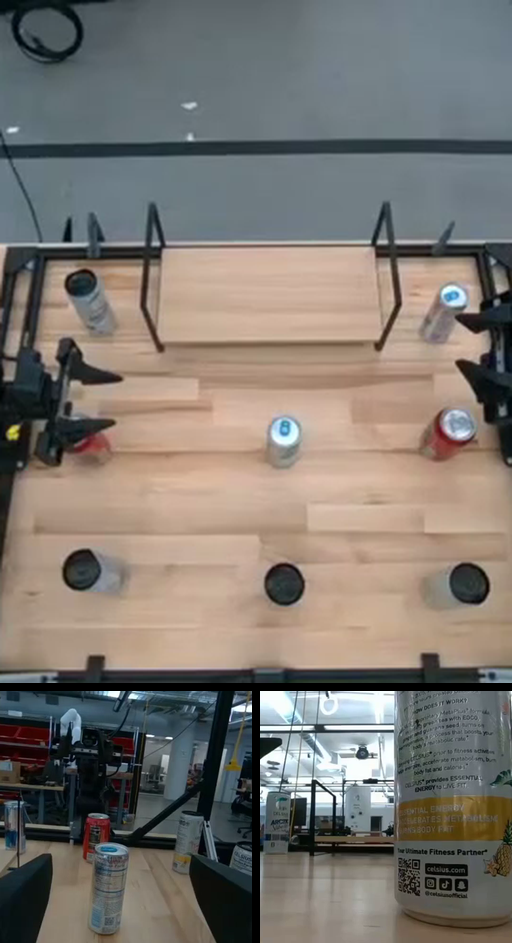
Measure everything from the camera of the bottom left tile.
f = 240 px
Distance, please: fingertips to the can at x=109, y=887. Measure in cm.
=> 24.9 centimetres
